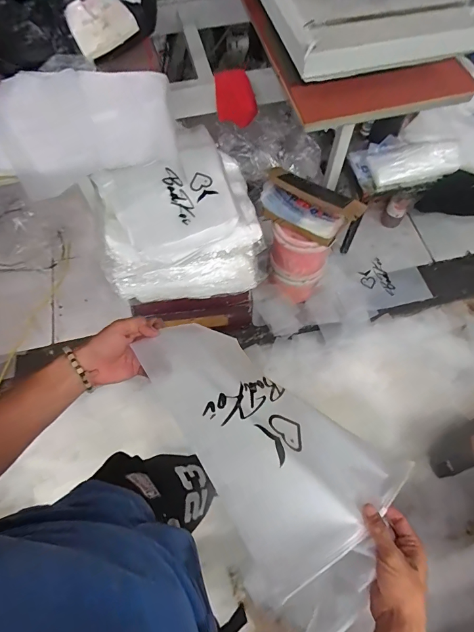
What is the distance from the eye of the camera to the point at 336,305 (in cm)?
144.6

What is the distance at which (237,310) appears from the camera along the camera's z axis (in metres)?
1.256

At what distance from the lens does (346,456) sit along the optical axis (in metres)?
0.553

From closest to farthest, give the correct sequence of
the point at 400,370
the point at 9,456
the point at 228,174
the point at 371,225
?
1. the point at 9,456
2. the point at 228,174
3. the point at 400,370
4. the point at 371,225

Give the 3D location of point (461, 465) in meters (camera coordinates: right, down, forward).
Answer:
(0.728, 0.485, 1.192)

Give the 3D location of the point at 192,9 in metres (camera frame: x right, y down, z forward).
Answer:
(-0.137, -0.947, 1.135)

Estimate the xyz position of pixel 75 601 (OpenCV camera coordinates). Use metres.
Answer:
(-0.120, 0.213, 0.274)

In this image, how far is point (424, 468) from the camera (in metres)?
1.236

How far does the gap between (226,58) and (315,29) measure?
0.950m

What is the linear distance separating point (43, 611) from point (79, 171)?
68.2 cm

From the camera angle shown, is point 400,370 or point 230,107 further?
point 400,370

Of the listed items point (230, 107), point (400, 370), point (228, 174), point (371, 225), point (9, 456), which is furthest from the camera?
point (371, 225)

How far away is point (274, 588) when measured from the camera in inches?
43.05

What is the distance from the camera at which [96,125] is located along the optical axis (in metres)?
0.767

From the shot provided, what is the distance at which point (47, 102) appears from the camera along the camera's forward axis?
2.592 ft

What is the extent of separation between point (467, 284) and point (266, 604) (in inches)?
53.46

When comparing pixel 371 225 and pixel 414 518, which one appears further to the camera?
pixel 371 225

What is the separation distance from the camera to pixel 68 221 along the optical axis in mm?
1544

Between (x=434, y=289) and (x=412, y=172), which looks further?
(x=434, y=289)

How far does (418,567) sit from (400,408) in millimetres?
961

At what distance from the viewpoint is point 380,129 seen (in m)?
1.266

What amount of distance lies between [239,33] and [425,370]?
1462 millimetres

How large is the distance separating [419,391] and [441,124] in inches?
35.97
